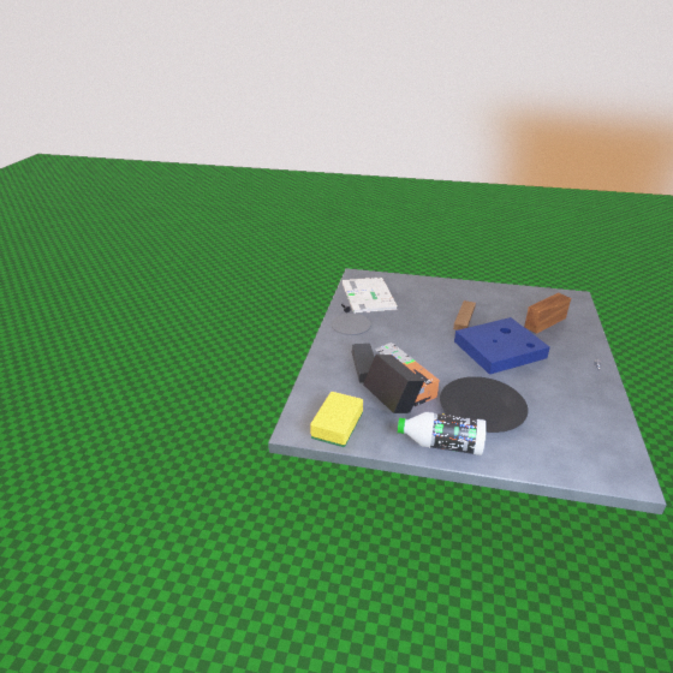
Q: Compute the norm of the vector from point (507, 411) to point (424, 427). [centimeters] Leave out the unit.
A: 22.8
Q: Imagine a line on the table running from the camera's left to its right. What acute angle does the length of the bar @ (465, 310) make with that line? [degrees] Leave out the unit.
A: 68
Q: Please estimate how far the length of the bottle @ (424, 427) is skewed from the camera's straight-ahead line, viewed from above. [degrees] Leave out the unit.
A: 78
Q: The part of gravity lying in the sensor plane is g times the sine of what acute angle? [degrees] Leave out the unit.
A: 57
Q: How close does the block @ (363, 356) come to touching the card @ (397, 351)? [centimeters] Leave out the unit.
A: 1.7
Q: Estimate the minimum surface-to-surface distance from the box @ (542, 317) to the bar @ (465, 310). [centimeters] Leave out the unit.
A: 13.7
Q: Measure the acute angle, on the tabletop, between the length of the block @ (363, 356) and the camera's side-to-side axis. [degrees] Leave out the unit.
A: 83
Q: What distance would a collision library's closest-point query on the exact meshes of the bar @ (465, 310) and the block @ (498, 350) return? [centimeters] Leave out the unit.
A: 2.8
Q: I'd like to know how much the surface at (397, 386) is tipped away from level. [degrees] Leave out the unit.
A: 67
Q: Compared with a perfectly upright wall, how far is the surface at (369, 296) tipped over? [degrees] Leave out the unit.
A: 90
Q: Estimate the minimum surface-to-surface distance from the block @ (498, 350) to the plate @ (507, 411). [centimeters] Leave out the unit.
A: 3.4
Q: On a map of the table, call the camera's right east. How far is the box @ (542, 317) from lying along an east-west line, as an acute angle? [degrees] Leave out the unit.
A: 37
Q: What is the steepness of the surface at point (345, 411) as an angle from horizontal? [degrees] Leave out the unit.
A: 0
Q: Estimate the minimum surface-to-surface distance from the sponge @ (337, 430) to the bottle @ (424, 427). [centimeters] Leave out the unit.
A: 8.6
